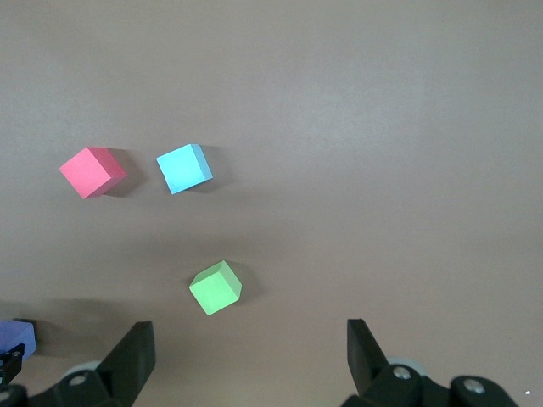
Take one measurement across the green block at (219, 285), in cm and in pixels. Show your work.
Actual size ≈ 7.4 cm
Endpoints: (197, 299), (235, 276)
Size in pixels = √((235 - 197)² + (299 - 276)²) = 44 px
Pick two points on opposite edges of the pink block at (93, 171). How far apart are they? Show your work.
Actual size ≈ 7.9 cm
Endpoints: (73, 187), (113, 156)
Size in pixels = √((113 - 73)² + (187 - 156)²) = 51 px
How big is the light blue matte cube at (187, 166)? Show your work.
Actual size ≈ 6.9 cm
Endpoints: (164, 176), (205, 159)
Size in pixels = √((205 - 164)² + (176 - 159)²) = 44 px
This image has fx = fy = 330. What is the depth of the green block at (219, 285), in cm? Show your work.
Depth = focal length × actual size / size in pixels = 330 × 7.4 / 44 = 55.5 cm
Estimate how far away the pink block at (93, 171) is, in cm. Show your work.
Depth = focal length × actual size / size in pixels = 330 × 7.9 / 51 = 51.1 cm
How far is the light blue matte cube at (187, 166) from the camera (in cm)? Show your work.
Depth = focal length × actual size / size in pixels = 330 × 6.9 / 44 = 51.8 cm
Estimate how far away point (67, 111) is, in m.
0.55
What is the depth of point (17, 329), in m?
0.57
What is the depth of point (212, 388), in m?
0.63
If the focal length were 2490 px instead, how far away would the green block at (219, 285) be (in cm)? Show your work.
Depth = focal length × actual size / size in pixels = 2490 × 7.4 / 44 = 418.8 cm
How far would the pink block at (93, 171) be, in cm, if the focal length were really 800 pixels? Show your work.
Depth = focal length × actual size / size in pixels = 800 × 7.9 / 51 = 123.9 cm
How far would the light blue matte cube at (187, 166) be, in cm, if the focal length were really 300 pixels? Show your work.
Depth = focal length × actual size / size in pixels = 300 × 6.9 / 44 = 47.0 cm
